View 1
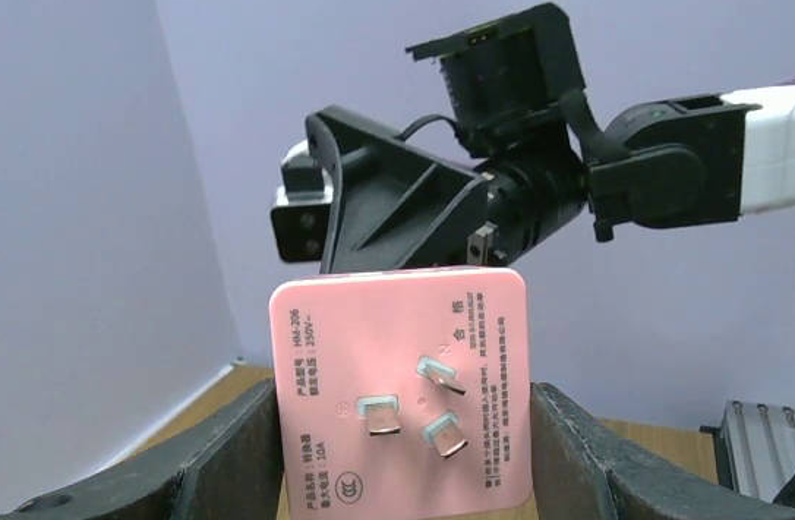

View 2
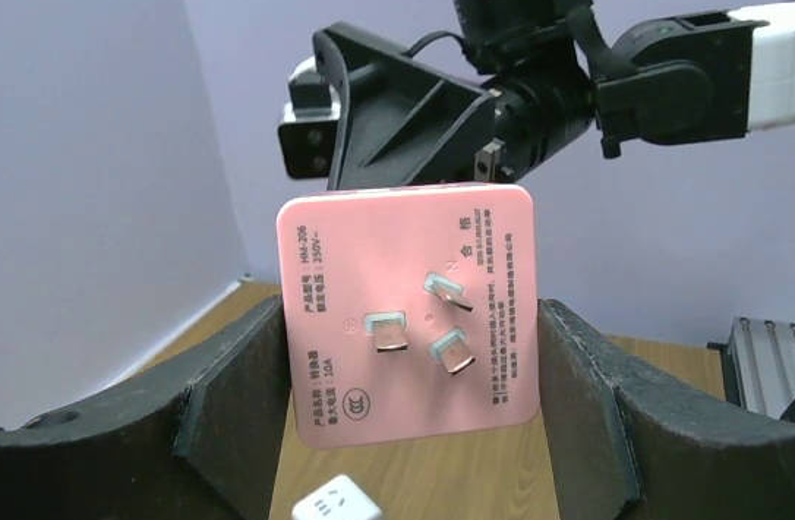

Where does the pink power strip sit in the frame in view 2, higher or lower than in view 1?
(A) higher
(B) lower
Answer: A
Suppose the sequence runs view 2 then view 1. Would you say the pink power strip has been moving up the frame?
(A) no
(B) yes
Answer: A
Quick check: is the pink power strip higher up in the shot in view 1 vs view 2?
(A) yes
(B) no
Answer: B
